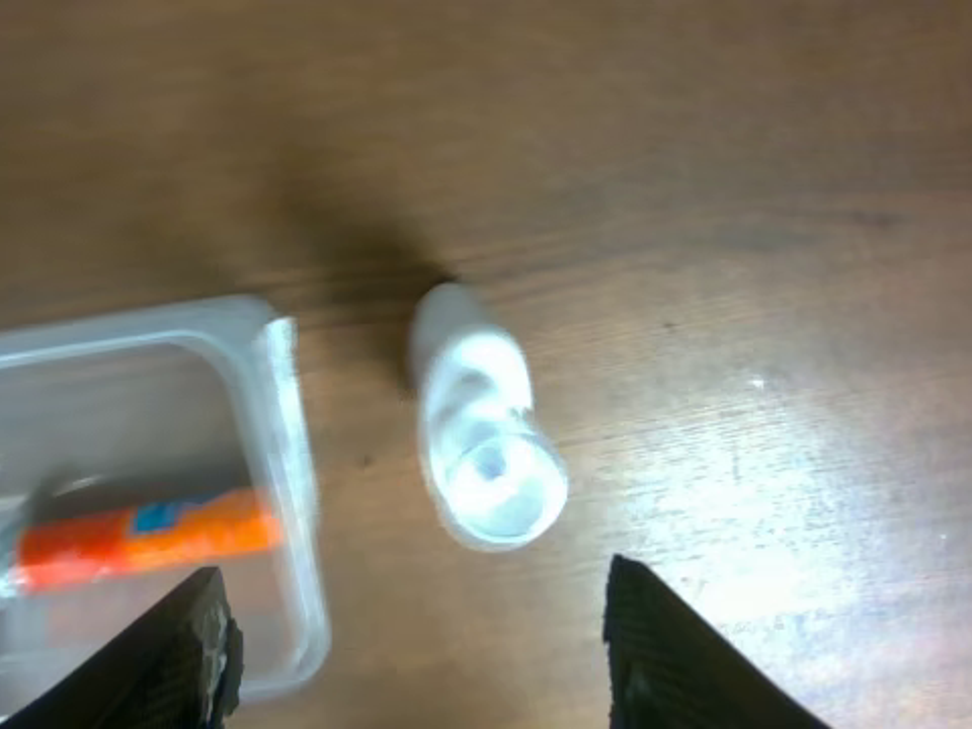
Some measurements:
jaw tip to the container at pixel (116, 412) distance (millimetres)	234
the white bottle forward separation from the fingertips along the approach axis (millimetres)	82
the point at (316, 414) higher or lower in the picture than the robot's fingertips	higher
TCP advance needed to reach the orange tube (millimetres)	148
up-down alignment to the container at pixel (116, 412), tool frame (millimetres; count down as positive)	71
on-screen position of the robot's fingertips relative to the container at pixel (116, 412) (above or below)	below
